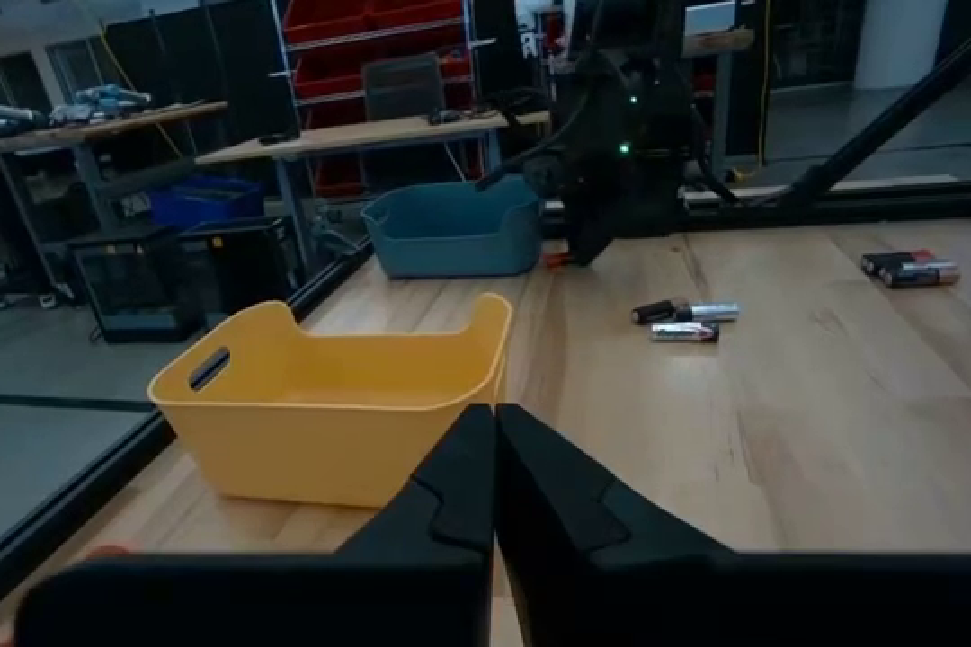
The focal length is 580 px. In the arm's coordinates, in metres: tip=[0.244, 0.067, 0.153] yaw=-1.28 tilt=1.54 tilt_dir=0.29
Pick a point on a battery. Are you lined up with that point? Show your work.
Battery: pixel (689, 331)
Where the gripper would land if it went straight down: below the image
Gap right in the image ≈ 0.173 m
Gap up in the image ≈ 0.328 m
Image right, in the arm's axes = (cos(yaw), sin(yaw)) = (cos(-1.28), sin(-1.28)) = (0.287, -0.958)
Image up, in the arm's axes = (-sin(yaw), cos(yaw)) = (0.958, 0.287)
Move = gap right · image right + gap up · image up = 0.173 · (0.287, -0.958) + 0.328 · (0.958, 0.287) = (0.364, -0.072) m
Goal = tip + move = (0.244, 0.067) + (0.364, -0.072) = (0.608, -0.005) m
Distance to move = √(0.364² + (-0.072)²) = 0.371 m
Lined up (within 0.02 m)? 0.371 ≥ 0.02, so no
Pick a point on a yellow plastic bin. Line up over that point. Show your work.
Yellow plastic bin: pixel (313, 423)
Where the gripper would land if it went straight down: below the image
Gap right in the image ≈ -0.085 m
Gap up in the image ≈ 0.166 m
Image right, in the arm's axes = (cos(yaw), sin(yaw)) = (cos(-1.28), sin(-1.28)) = (0.287, -0.958)
Image up, in the arm's axes = (-sin(yaw), cos(yaw)) = (0.958, 0.287)
Move = gap right · image right + gap up · image up = -0.085 · (0.287, -0.958) + 0.166 · (0.958, 0.287) = (0.135, 0.129) m
Goal = tip + move = (0.244, 0.067) + (0.135, 0.129) = (0.379, 0.196) m
Distance to move = √(0.135² + 0.129²) = 0.187 m
Already lined up (within 0.02 m)? 0.187 ≥ 0.02, so no
